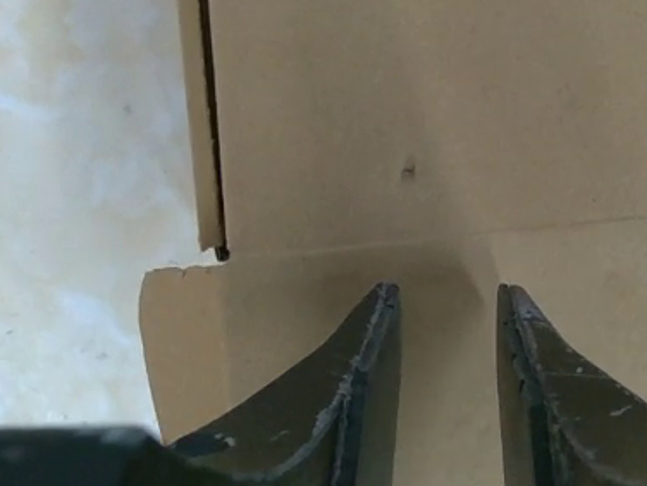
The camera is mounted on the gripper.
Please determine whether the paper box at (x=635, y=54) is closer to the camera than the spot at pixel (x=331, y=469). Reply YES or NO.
NO
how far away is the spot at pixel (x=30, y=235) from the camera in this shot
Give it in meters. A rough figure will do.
0.25 m
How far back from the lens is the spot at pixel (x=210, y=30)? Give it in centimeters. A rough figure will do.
16 cm
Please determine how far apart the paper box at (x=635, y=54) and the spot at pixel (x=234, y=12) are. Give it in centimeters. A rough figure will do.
9 cm
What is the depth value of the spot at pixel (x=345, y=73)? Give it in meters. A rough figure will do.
0.16 m
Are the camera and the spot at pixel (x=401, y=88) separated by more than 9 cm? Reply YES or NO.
YES
